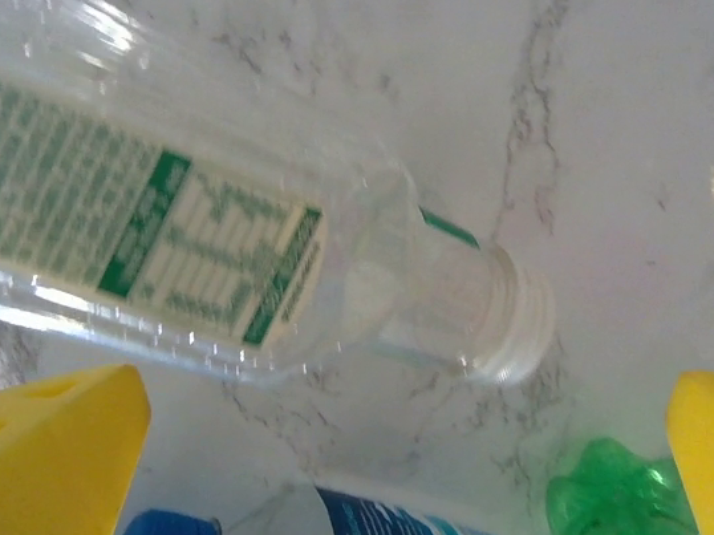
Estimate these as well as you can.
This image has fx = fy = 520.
[request] Straight-line from the fingertips, is the green bottle located at (x=611, y=510) at most 10 inches away? Reply YES or NO.
[reply] YES
[request] To get the green bottle located at (x=611, y=510) over to the blue-labelled bottle located at (x=376, y=530), would it have to go right or left in the image?
[reply] left
[request] Hey, if I want the gripper to line up with the blue-labelled bottle located at (x=376, y=530), should it head down or up in the picture?
[reply] down
